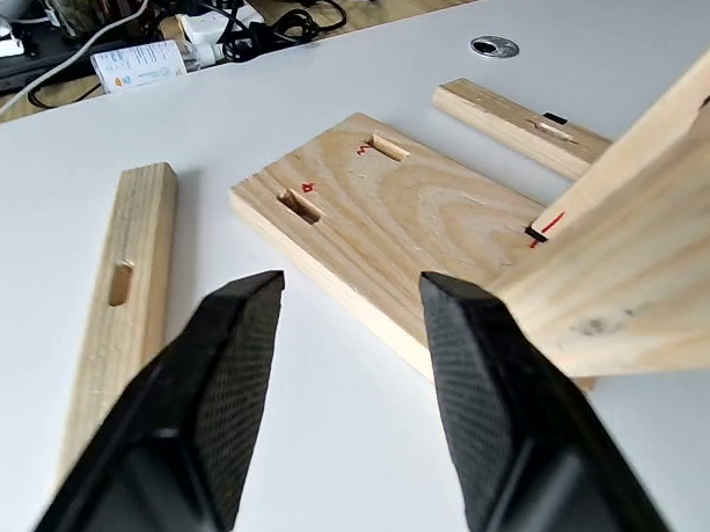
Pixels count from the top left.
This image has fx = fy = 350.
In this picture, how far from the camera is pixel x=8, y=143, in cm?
34.4 centimeters.

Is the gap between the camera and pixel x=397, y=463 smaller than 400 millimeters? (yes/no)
Yes.

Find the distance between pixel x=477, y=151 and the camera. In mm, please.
321 millimeters.

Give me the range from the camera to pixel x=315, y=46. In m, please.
0.449 meters.

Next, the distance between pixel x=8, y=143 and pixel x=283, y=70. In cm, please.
29.0 centimeters.

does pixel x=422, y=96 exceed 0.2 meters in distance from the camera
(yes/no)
Yes.

